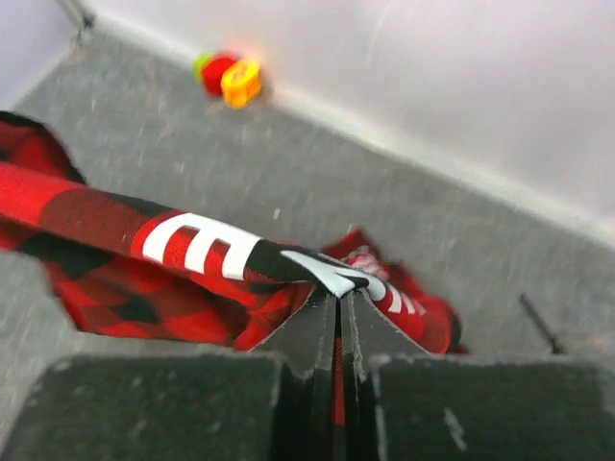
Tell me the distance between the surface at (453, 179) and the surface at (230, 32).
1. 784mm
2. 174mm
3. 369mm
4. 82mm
3
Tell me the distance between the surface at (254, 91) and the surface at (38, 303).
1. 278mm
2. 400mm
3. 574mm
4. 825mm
2
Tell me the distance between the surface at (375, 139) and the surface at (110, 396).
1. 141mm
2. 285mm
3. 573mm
3
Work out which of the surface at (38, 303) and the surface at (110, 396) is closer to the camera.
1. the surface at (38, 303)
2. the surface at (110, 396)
2
